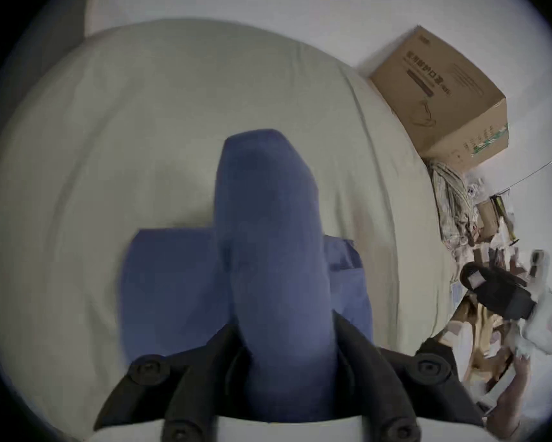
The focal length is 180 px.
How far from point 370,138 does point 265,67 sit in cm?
30.3

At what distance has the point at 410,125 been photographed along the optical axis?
0.580m

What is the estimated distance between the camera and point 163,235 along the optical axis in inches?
5.70

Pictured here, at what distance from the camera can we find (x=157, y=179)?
0.525 feet

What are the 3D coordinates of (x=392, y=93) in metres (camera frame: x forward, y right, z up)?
(0.633, 0.562, 0.639)

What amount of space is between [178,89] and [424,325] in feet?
2.046

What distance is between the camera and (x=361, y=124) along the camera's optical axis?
386 millimetres

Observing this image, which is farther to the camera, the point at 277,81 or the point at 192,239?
the point at 277,81

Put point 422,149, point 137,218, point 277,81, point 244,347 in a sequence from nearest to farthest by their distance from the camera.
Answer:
point 244,347
point 137,218
point 277,81
point 422,149

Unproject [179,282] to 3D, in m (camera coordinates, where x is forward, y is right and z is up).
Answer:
(0.136, -0.083, -0.052)

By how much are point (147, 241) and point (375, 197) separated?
1.100ft

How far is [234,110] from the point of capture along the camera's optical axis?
0.233 m

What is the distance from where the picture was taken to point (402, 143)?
0.486 m

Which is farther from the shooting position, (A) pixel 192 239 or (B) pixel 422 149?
(B) pixel 422 149

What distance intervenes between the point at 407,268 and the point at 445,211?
0.399 metres

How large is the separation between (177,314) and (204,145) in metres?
0.180

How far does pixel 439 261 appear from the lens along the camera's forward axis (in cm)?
35.3

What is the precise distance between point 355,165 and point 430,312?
362 mm

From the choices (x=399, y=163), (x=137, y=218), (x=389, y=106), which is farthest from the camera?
(x=389, y=106)

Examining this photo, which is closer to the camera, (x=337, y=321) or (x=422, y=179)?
(x=337, y=321)

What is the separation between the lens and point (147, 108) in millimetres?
180

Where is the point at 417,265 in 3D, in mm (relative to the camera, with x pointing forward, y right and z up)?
(290, 287, -90)

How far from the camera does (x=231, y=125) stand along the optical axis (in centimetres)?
22.1
